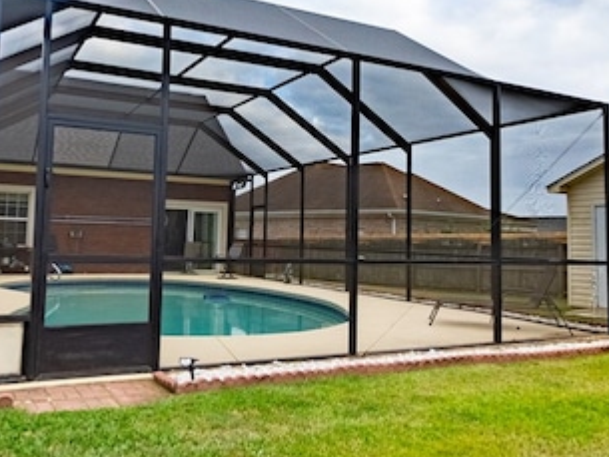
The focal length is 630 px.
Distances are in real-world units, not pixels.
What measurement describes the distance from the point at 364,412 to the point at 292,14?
446cm

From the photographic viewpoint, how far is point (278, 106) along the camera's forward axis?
9.56m

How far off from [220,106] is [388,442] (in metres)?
7.41

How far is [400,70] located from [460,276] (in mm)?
6155

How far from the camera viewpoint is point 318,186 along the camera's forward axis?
14483 millimetres

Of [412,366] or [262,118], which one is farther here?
[262,118]

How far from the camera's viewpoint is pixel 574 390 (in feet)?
17.1

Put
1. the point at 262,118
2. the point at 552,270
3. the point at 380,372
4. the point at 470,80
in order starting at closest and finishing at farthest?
the point at 380,372 → the point at 470,80 → the point at 552,270 → the point at 262,118

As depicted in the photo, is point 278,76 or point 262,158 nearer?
point 278,76

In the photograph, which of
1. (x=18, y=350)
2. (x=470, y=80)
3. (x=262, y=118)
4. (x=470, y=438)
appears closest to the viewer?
(x=470, y=438)

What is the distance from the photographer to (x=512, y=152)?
795cm

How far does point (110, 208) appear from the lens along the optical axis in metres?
16.1

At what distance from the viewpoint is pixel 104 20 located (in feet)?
17.2

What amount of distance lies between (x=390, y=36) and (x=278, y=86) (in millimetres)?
1722

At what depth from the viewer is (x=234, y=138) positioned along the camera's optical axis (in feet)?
41.9

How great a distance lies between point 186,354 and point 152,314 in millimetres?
1036

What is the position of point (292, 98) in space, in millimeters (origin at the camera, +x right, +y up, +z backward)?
(-180, 1899, -9038)

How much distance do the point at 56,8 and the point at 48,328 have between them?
2416mm

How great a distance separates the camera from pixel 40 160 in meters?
4.58

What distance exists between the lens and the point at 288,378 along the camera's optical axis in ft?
17.0

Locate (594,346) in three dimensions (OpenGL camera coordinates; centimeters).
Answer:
(307, -122, -702)

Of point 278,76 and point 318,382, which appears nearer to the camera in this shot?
point 318,382

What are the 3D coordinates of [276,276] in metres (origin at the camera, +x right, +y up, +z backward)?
(-0.68, -1.09, -15.20)
